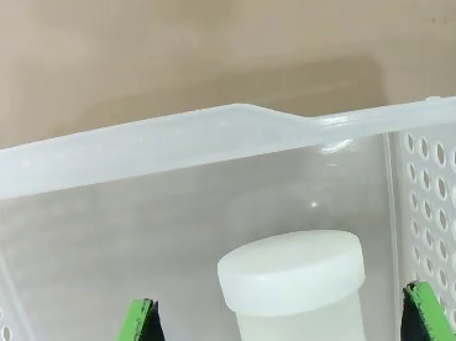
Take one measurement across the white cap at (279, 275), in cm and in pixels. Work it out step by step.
Real size ≈ 4.8 cm
Edges: (222, 287), (362, 259)
Size in pixels = √((362 − 222)² + (287 − 259)²) = 143 px
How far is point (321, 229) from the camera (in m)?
0.188
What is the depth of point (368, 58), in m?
0.171
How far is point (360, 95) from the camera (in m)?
0.174
